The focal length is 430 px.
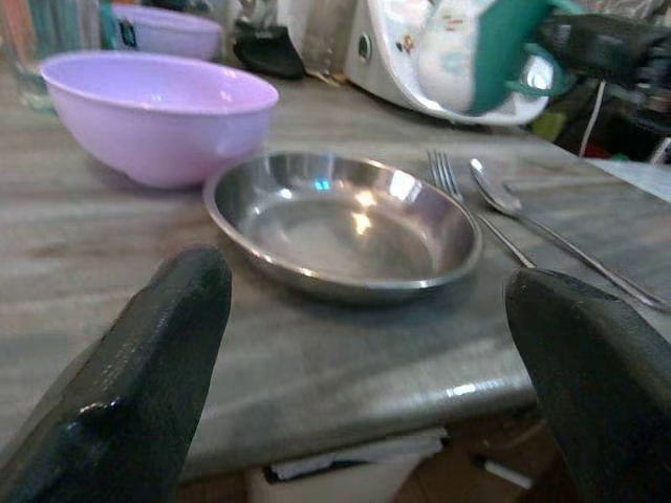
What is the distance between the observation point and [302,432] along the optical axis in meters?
0.159

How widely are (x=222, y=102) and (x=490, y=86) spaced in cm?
19.6

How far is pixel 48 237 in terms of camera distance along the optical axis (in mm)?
223

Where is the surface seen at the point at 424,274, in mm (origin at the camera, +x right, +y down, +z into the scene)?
(49, 14, 250)

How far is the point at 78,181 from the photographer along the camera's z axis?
0.904 feet

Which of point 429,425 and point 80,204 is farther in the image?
point 80,204

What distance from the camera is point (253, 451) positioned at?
0.500 feet

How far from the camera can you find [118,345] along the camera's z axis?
6.3cm

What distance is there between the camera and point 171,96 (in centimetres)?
33.4

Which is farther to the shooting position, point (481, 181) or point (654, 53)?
point (481, 181)

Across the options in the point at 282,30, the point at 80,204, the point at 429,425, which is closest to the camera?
the point at 429,425

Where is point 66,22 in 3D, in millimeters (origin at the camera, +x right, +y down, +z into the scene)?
(-225, -187, 348)

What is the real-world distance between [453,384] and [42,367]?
0.165 m

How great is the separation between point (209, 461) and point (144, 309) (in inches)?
3.94

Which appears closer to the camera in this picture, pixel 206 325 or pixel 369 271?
pixel 206 325

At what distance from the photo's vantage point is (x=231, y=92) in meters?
0.329

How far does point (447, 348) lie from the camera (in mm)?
208

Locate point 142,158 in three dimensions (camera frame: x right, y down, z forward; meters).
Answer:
(-0.116, -0.054, 0.249)

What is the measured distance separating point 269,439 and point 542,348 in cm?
10.7

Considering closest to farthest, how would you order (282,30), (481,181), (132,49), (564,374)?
(564,374), (481,181), (132,49), (282,30)

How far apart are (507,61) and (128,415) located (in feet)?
0.907

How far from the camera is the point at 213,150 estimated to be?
10.05 inches

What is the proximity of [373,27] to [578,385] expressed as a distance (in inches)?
22.57
